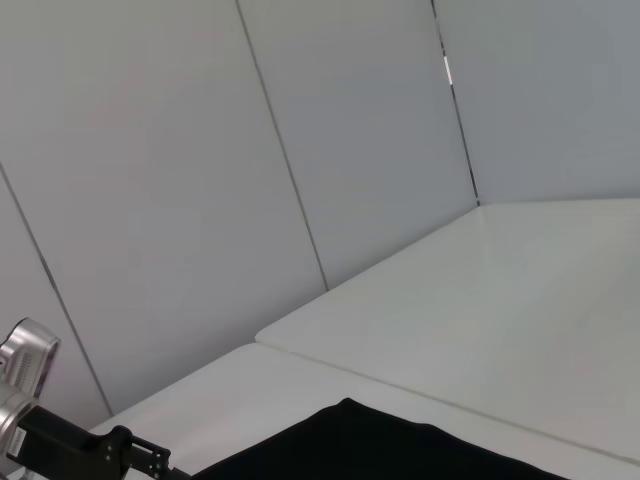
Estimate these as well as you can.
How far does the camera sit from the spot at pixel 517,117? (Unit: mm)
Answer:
Estimated at 1063 millimeters.
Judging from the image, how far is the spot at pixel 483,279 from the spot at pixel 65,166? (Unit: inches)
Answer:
That's roughly 23.2 inches.
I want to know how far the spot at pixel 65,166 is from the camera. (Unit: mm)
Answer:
I'd say 812 millimeters.
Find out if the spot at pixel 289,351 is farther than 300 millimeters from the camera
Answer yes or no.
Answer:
yes
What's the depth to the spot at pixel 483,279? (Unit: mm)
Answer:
Estimated at 856 millimeters.
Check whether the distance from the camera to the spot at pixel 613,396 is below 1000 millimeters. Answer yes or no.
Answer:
yes
